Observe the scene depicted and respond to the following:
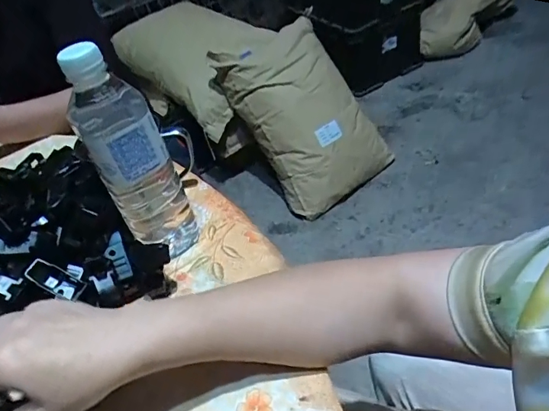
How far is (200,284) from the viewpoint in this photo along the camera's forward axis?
424mm

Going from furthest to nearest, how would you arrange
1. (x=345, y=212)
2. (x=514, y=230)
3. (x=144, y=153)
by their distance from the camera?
(x=345, y=212) → (x=514, y=230) → (x=144, y=153)

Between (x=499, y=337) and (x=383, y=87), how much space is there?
6.756ft

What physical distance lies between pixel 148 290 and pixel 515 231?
1324mm

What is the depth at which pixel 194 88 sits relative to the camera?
1.617 metres

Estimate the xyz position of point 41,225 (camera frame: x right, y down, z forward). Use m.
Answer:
(-0.233, 0.020, 0.445)

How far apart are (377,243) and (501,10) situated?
5.343 feet

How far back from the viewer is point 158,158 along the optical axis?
39.7 centimetres

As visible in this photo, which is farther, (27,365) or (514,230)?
(514,230)

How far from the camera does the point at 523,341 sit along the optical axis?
0.257 m

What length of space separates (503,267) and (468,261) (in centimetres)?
3.2

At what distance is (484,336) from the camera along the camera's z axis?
29.7 centimetres

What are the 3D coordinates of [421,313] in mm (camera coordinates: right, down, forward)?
(107, 79, 324)

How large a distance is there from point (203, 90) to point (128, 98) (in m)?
1.317

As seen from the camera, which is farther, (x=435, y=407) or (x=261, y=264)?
(x=435, y=407)

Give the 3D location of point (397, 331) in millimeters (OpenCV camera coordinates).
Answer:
(90, 93, 329)

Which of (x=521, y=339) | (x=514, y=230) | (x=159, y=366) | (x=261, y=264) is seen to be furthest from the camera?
(x=514, y=230)

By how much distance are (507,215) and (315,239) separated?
631 mm

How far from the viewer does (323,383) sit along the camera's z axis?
1.091ft

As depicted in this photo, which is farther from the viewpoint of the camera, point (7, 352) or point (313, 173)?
point (313, 173)

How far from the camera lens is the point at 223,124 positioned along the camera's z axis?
5.469 ft

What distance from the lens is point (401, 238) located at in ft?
4.923

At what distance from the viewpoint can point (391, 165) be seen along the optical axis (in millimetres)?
1765
